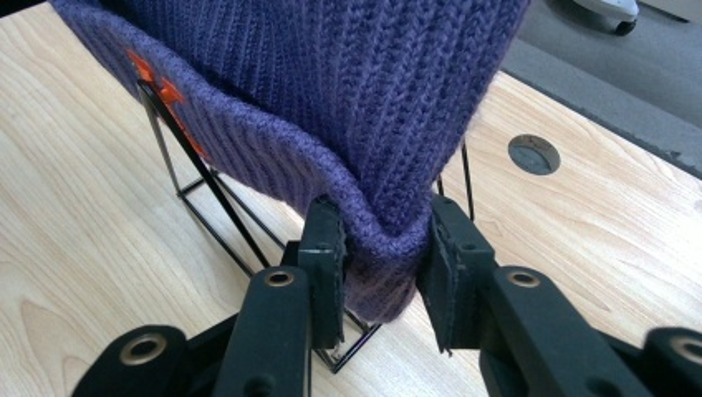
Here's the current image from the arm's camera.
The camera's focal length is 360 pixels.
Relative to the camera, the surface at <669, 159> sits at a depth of 43.7 inches.
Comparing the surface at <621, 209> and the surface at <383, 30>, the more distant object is the surface at <621, 209>.
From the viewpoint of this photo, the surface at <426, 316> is 10.1 inches away.
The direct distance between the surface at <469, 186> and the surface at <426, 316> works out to 4.8 inches.
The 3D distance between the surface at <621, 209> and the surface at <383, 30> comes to 13.4 inches.
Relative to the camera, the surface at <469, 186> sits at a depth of 12.4 inches.
